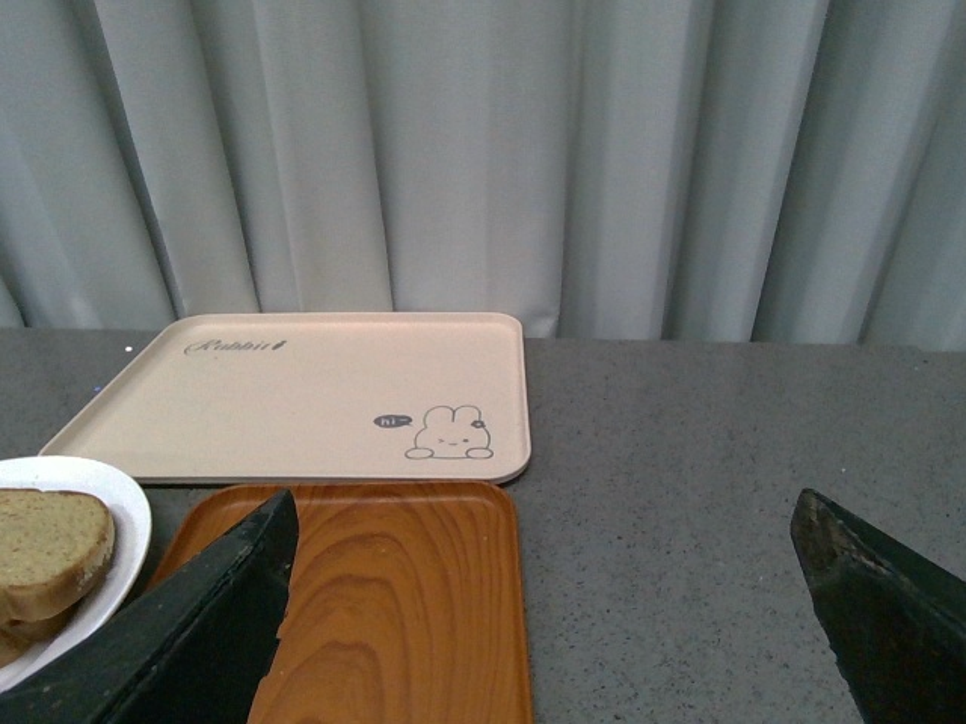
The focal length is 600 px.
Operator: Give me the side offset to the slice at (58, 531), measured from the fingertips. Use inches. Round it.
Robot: left 10
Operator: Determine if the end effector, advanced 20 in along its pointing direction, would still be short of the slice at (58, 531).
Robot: no
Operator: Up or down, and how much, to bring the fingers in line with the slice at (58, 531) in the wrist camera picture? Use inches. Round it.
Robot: down 7
